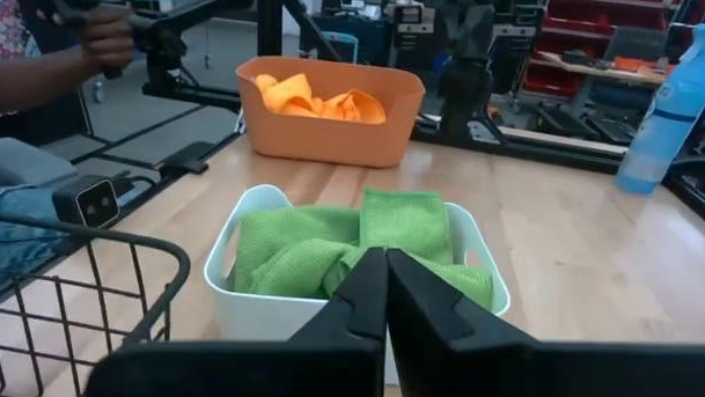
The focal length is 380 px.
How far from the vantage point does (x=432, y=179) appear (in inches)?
21.86

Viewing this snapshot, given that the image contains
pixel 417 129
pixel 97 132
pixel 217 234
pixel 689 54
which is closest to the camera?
pixel 217 234

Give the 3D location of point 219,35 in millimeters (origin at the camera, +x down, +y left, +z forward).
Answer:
(-2295, 1871, 5224)

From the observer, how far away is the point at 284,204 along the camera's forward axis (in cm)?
33.3

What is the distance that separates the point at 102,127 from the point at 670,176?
3218 millimetres

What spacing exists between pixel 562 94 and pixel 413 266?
385.6cm

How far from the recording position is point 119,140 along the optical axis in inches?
100.24

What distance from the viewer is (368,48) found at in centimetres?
247.9

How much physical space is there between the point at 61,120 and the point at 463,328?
120.61 inches

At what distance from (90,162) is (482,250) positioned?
257.0cm

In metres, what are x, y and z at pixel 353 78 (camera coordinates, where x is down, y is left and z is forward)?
(-0.207, -0.002, 0.644)

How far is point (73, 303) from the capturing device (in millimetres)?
294

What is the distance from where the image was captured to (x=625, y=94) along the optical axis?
311.0 cm

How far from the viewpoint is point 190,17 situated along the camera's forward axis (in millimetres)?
680

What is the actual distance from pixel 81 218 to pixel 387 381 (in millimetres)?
311

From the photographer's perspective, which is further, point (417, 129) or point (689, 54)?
point (417, 129)

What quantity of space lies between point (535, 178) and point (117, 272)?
576 millimetres

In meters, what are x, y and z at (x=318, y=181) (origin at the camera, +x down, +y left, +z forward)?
(-0.024, 0.046, 0.516)

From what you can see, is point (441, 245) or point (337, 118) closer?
point (441, 245)

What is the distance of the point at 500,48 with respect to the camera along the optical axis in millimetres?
476

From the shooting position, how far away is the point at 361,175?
0.547 metres

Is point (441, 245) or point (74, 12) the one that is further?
point (74, 12)

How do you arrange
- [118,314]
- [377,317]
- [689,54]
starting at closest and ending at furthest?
1. [377,317]
2. [118,314]
3. [689,54]
